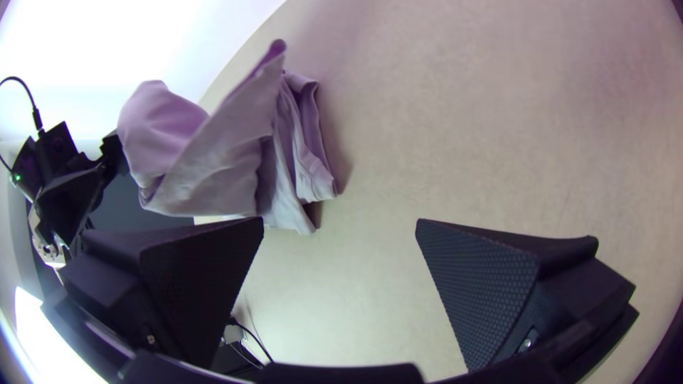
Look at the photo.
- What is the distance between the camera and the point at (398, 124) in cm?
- 20.7 centimetres.
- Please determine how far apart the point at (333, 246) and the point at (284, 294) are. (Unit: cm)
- 15.9 centimetres.
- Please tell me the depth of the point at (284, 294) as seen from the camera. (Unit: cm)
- 33.8 centimetres.
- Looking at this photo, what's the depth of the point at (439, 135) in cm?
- 18.1 centimetres.
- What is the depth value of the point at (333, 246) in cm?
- 26.2 centimetres.
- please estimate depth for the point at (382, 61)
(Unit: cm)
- 21.6 centimetres.
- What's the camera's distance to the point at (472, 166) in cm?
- 16.3 centimetres.
